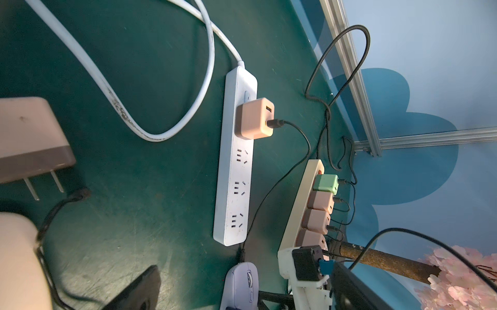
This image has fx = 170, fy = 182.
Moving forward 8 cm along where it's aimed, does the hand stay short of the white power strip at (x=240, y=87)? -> Yes
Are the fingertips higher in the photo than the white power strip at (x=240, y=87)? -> No
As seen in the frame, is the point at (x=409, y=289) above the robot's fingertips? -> No
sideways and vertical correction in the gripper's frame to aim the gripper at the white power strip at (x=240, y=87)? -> Left 0.6 cm and up 7.3 cm
